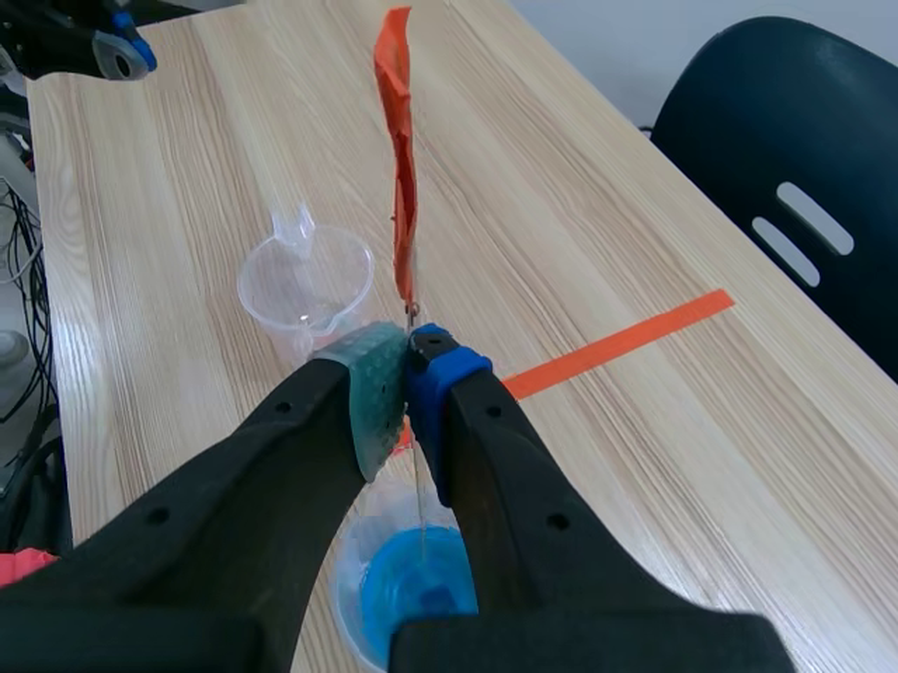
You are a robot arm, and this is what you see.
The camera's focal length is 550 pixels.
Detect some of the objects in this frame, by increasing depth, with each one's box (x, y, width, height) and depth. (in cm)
- clear plastic cup: [330, 474, 147, 198], 33.1 cm
- orange tape strip: [397, 290, 337, 161], 43.7 cm
- clear plastic cup: [237, 208, 136, 158], 44.1 cm
- dark blue plastic chair: [651, 17, 247, 363], 60.1 cm

